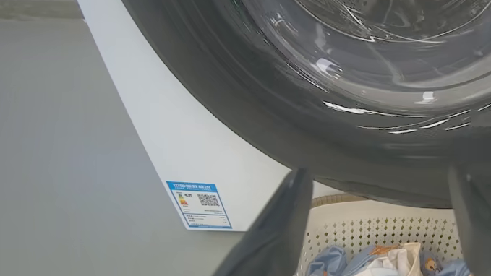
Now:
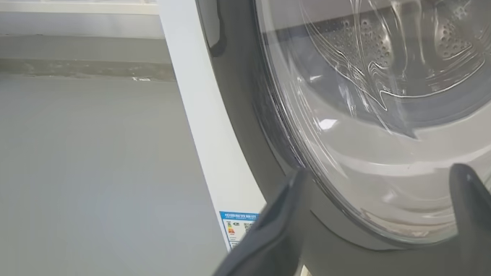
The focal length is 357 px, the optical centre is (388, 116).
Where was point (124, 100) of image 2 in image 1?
[73, 46]
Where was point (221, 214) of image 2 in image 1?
[169, 185]
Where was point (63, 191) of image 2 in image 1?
[1, 152]
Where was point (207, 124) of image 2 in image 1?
[135, 79]
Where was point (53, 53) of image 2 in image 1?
out of view
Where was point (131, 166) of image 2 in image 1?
[79, 122]
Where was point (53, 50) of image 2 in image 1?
out of view
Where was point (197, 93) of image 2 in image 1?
[114, 39]
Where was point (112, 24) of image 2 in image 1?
out of view
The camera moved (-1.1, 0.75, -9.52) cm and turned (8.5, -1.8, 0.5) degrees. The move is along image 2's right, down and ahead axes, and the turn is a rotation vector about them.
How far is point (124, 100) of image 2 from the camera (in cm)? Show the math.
Same point in image 1: (73, 46)
Lens distortion: too large to triangulate
Estimated depth ≈ 105.4 cm
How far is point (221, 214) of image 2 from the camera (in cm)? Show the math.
Same point in image 1: (169, 185)
Lens distortion: small
Corrected for the turn = (169, 185) rotated by (-8.5, 1.8, -0.5) degrees = (176, 242)
Disparity in x = 176 - 221 = -45 px
Pixels from centre = 176 - 388 = -212 px
Depth = (focal length × move right - pixels from centre × move ahead) / disparity = (357 × (-1.1) - (-212) × (-9.52)) / (-45) = (-392.7 - 2018.24) / (-45) = -2410.94 / (-45) = 53.6 cm
